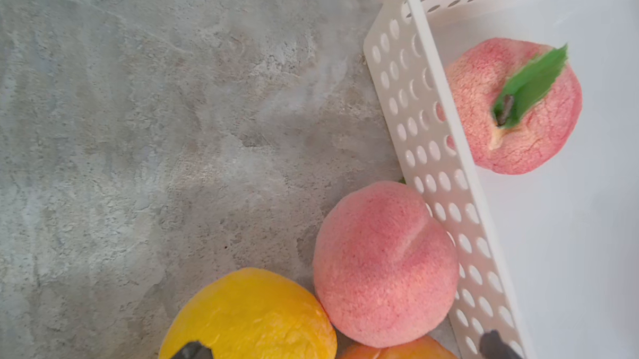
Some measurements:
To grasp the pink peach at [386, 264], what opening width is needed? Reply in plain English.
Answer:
For the pink peach at [386, 264], the width is 2.4 inches.
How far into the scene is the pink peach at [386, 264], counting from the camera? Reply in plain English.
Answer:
The pink peach at [386, 264] has a depth from the camera of 5.6 inches.
